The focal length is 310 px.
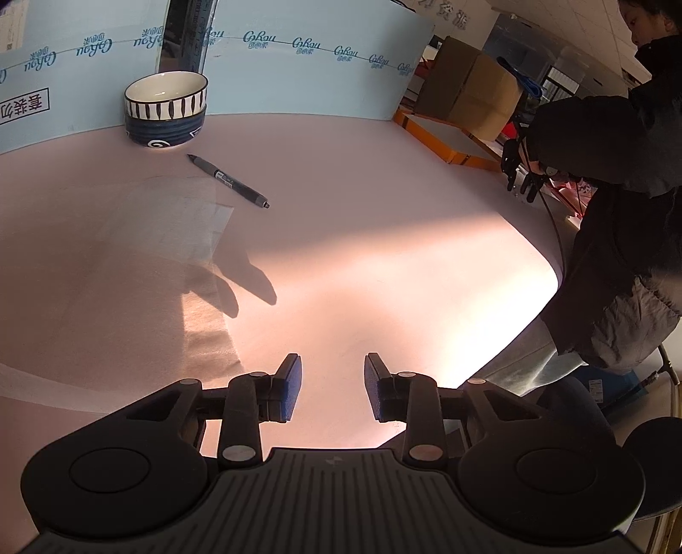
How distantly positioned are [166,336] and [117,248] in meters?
0.103

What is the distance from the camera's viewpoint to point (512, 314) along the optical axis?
0.346 meters

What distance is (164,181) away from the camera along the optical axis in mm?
307

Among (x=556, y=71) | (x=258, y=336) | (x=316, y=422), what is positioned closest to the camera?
(x=316, y=422)

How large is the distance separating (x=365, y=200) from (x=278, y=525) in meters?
0.387

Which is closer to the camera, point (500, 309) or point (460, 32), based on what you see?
point (500, 309)

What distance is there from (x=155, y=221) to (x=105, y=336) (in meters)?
0.127

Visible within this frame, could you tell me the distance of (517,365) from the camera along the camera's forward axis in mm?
575

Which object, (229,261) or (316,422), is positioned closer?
(316,422)

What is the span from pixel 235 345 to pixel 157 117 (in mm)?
286

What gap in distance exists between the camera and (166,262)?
24.2cm

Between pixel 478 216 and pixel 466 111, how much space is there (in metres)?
0.547

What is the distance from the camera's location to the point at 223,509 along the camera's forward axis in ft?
0.131

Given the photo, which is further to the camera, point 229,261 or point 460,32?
point 460,32

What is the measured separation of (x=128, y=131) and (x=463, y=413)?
1.430ft

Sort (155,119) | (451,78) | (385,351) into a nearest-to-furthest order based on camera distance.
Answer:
(385,351) → (155,119) → (451,78)

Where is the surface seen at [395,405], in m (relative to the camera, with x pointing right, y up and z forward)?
(0.021, -0.039, 0.096)

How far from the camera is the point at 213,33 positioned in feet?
1.083

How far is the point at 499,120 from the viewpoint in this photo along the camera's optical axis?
93.2 cm

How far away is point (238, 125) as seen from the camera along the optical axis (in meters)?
0.442

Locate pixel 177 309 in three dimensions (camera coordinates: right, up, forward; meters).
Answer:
(-0.115, -0.018, 0.219)

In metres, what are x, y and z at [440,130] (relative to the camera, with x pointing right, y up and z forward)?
(0.281, 0.398, 0.715)

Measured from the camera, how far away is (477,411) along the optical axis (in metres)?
0.069
